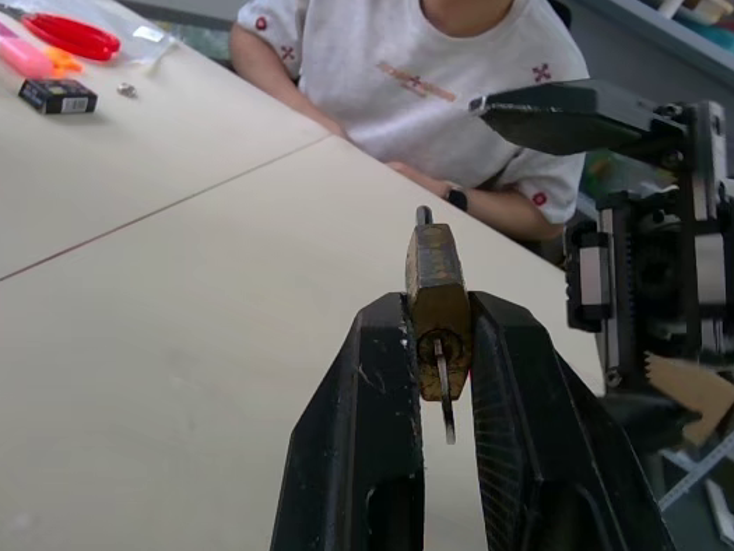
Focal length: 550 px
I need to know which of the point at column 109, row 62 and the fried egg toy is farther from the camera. No fried egg toy in view.
Kindly provide the distance between the brass padlock at pixel column 435, row 297 and the point at column 376, row 425. Give it in cm. 3.5
How far is the point at column 485, row 355 from where the picture was taken in cm? 8.1
